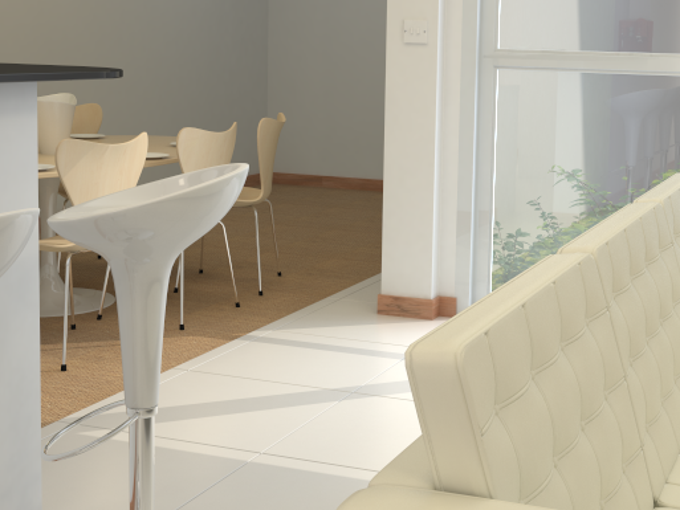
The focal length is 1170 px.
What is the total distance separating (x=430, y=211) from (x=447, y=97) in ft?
1.77

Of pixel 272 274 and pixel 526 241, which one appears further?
pixel 272 274

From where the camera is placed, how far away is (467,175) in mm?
5443

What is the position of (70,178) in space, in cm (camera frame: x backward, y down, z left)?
(-463, -30, 103)

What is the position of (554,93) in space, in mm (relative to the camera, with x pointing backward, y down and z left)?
(-5269, -738, -979)

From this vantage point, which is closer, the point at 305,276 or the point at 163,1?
the point at 305,276

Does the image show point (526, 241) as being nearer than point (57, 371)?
No

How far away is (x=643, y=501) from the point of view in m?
2.13

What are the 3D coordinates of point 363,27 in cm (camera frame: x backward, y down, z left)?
(-994, -195, -20)

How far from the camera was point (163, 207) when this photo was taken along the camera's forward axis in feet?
8.18

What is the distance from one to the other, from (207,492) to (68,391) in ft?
3.82

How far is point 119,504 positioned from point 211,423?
71cm

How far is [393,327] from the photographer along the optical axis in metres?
5.38

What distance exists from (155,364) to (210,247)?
184 inches

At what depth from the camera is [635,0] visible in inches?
199

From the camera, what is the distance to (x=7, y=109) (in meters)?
2.79

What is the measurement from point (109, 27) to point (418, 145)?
362cm

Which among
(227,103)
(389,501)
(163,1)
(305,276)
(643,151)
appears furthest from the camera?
(227,103)

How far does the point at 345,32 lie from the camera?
32.9 feet

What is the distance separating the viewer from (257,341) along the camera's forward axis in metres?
5.14

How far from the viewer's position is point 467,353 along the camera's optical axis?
59.3 inches

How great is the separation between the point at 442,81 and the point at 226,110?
15.3 ft

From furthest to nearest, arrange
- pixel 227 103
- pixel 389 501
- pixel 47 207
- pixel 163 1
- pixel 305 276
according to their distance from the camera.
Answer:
pixel 227 103 → pixel 163 1 → pixel 305 276 → pixel 47 207 → pixel 389 501
